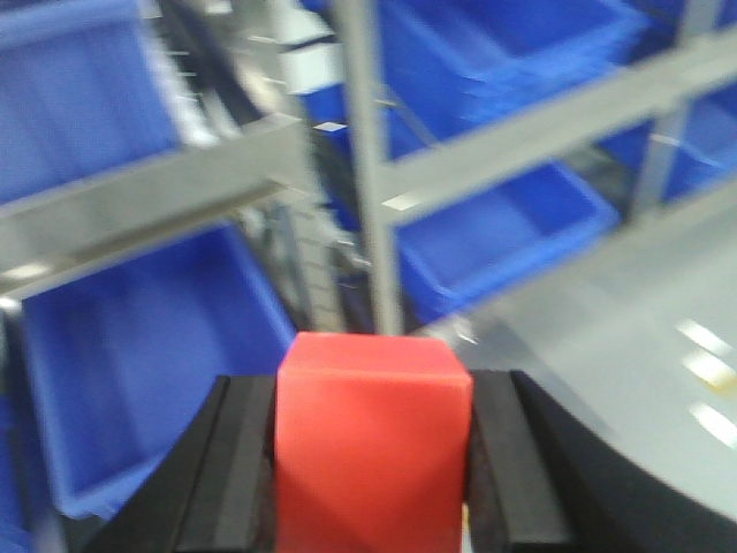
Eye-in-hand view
> In this image, which is closer: the spot at column 52, row 27 or the red block at column 371, row 444?
The red block at column 371, row 444
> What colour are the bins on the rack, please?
The bins are blue.
> The spot at column 86, row 499: how much farther than the spot at column 334, row 507? A rough figure will do. Say it as you would aloud.
Sixty-four centimetres
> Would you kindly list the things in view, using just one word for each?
Block, gripper, bins, rack, floor
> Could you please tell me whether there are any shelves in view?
Yes, there are.
